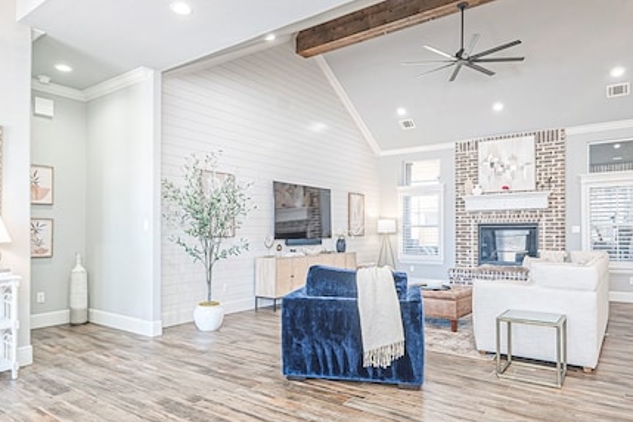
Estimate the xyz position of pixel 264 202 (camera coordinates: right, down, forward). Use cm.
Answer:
(-82, -12, 701)

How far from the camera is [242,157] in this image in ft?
21.9

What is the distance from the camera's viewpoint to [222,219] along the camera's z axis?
568 cm

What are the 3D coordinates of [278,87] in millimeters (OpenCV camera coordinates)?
(-635, -2047, 7333)

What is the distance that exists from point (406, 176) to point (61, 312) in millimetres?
7216

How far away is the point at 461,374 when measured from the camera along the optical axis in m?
3.69

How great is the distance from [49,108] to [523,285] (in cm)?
594

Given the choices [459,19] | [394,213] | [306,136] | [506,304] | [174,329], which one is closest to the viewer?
[506,304]

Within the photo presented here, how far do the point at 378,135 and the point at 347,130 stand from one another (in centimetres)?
94

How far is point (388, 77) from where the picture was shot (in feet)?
26.7

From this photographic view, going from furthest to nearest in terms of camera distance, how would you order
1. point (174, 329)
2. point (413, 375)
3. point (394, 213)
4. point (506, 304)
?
point (394, 213)
point (174, 329)
point (506, 304)
point (413, 375)

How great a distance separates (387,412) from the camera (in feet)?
9.62

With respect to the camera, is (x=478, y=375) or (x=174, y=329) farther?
(x=174, y=329)

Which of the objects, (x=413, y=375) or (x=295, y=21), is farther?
(x=295, y=21)

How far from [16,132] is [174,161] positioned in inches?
71.8

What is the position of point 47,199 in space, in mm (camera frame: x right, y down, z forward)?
(-3438, -137, 5657)

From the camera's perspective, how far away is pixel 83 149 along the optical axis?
20.0ft

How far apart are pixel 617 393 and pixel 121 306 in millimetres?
5255

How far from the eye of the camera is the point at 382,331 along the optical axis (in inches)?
132

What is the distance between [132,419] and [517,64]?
718cm

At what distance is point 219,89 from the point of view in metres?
6.34

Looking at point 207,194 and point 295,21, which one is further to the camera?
point 207,194

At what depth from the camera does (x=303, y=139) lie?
792 cm
